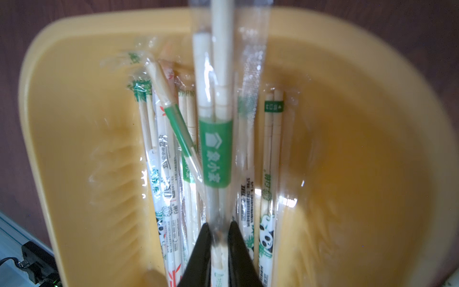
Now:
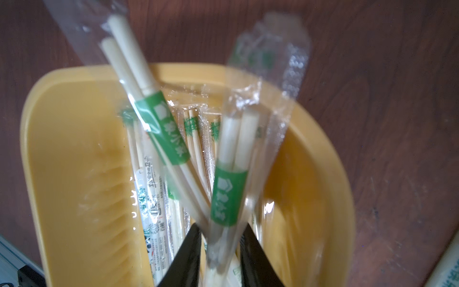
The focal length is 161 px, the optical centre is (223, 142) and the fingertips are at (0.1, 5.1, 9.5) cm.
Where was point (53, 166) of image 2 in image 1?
[57, 143]
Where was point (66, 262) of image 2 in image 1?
[75, 243]
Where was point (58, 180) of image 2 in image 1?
[63, 158]
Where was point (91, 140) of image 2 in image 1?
[96, 114]
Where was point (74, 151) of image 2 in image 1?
[79, 127]
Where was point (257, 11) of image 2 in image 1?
out of view
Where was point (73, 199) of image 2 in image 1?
[79, 179]
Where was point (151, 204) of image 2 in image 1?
[165, 186]
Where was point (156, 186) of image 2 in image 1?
[170, 168]
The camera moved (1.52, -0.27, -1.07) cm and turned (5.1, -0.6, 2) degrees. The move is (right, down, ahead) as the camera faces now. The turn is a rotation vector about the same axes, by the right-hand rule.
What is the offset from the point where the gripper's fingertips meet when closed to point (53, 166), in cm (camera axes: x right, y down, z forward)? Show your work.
In image 1: (57, 143)
Lens distortion: small
With the camera's turn undone = (57, 143) rotated by (-5.1, 0.6, -2) degrees = (60, 163)
Disparity in x = 60 - 53 = 7 px, too small to triangulate
Depth ≈ 10.1 cm
Right of the camera = (x - centre x) · depth / focal length = (53 - 223) · 10.1 / 161 = -10.7 cm
Down from the camera = (y - centre y) · depth / focal length = (166 - 142) · 10.1 / 161 = 1.5 cm
Offset = (right, down, depth) - fingertips = (-10.7, 1.5, 10.1) - (0.1, 5.1, 9.5) = (-10.8, -3.6, 0.6) cm
Between the fingers? no
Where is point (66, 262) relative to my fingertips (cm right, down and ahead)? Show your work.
In image 1: (75, 243)
Lens distortion: small
With the camera's turn undone = (75, 243) rotated by (-5.1, 0.6, -2) degrees = (73, 269)
Disparity in x = 73 - 66 = 7 px, too small to triangulate
Depth ≈ 11.4 cm
Right of the camera ≈ -11.2 cm
Down from the camera ≈ 8.0 cm
Offset = (right, down, depth) - fingertips = (-11.2, 8.0, 11.4) - (0.1, 5.1, 9.5) = (-11.3, 2.9, 1.9) cm
Between the fingers? no
